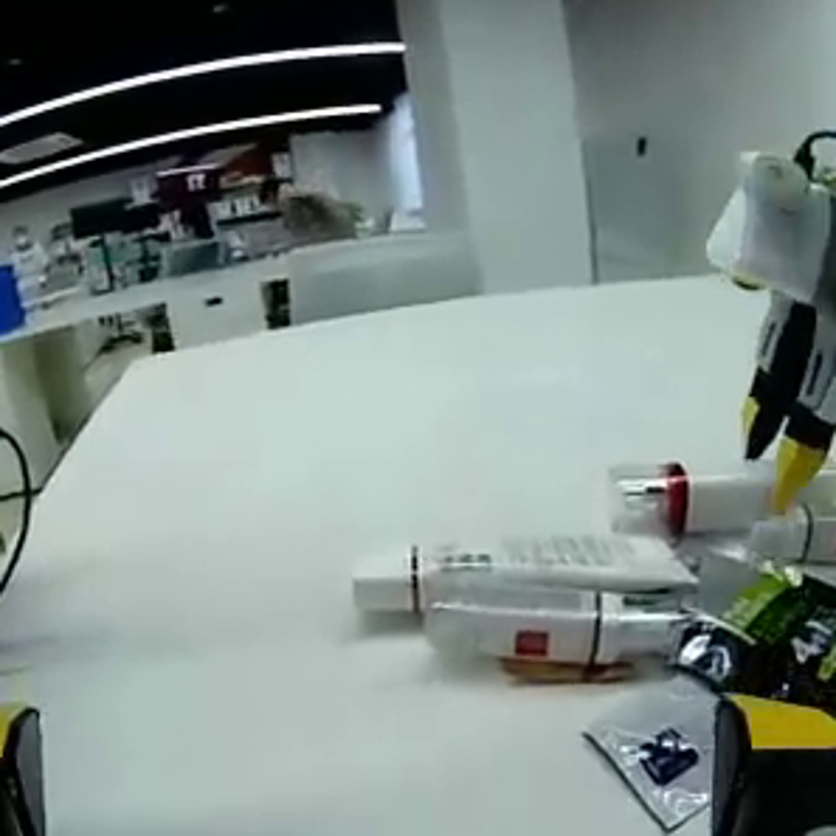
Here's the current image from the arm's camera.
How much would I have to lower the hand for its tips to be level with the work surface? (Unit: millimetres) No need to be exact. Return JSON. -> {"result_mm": 113}
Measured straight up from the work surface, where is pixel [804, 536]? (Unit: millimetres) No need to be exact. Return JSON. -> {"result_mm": 17}
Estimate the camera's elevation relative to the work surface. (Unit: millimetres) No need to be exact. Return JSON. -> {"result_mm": 209}
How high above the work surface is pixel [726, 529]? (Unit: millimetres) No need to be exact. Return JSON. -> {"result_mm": 0}
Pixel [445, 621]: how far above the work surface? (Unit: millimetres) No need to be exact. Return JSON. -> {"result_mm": 26}
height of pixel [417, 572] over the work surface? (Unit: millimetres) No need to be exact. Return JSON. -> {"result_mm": 29}
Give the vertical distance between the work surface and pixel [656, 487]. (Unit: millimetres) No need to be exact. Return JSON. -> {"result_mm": 34}
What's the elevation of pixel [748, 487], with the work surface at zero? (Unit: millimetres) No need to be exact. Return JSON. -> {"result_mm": 35}
